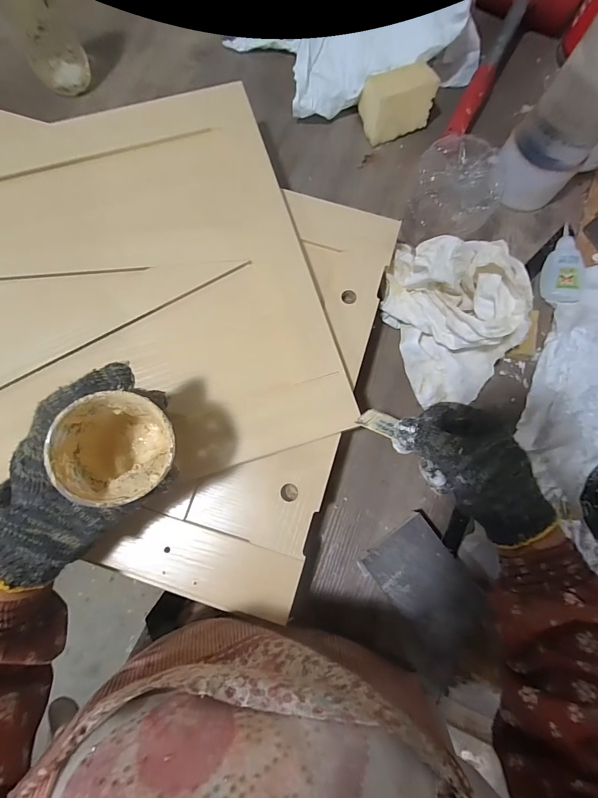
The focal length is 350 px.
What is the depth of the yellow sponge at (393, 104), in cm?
41.2
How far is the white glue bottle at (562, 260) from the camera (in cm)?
38.8
